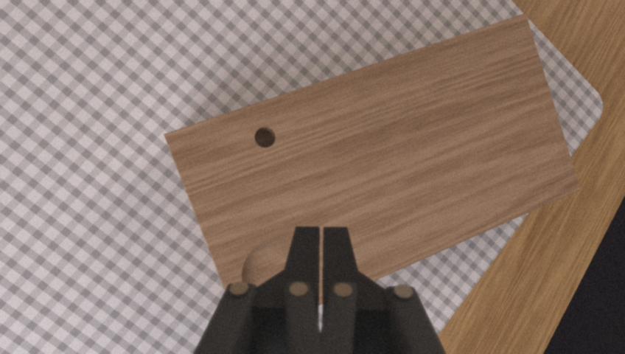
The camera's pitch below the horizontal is 79 deg.
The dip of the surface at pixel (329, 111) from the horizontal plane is 0 deg.
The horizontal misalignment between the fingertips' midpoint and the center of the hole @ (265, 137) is 46 millimeters.
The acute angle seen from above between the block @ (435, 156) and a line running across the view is 20 deg.
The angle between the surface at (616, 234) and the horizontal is 90 deg.
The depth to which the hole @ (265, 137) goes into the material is 10 millimeters.
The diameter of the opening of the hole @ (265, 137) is 9 millimeters.
